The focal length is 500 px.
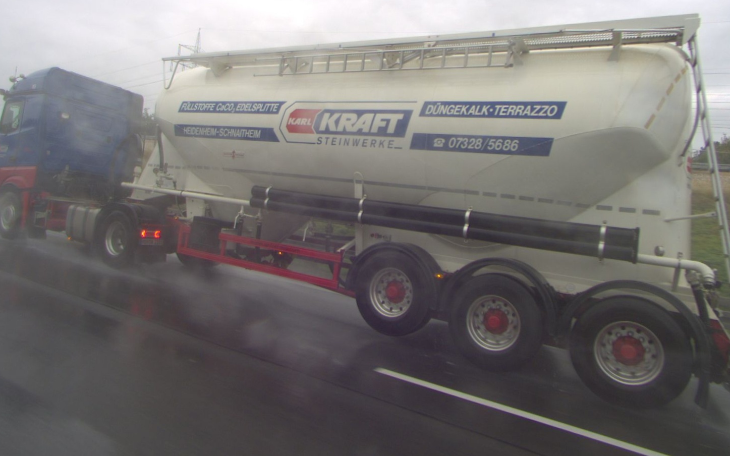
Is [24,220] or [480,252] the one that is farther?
[24,220]

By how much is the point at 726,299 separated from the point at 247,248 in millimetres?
5847

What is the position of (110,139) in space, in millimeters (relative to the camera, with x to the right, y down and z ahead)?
(-5617, -1865, 10625)

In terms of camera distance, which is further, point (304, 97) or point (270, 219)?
point (270, 219)

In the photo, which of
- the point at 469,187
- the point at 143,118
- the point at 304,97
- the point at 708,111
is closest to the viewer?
the point at 708,111

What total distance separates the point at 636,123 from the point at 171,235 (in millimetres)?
6794

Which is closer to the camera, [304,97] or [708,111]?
[708,111]

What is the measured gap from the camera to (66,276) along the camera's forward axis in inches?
380

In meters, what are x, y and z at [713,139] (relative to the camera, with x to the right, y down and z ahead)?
(3.32, -0.82, 4.95)

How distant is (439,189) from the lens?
616cm

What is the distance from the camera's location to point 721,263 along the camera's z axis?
5207 mm

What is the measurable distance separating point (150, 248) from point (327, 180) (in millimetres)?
3774

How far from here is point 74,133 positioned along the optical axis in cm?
991

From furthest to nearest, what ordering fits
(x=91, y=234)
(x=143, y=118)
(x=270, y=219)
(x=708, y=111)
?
(x=143, y=118) → (x=91, y=234) → (x=270, y=219) → (x=708, y=111)

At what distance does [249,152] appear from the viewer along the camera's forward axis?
295 inches

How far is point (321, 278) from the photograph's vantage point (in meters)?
7.72

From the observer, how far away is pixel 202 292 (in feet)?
25.1

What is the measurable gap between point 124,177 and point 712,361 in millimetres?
10918

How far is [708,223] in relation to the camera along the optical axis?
17.2 ft

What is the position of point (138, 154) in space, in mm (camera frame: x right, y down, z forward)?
(-5272, -1647, 11279)

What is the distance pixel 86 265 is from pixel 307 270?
403cm

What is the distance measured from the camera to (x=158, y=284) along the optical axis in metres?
7.89

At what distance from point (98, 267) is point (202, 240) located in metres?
1.82
